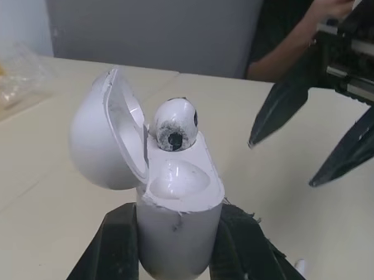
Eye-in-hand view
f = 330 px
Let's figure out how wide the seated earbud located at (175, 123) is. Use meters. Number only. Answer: 0.012
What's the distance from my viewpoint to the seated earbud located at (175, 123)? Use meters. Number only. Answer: 0.084
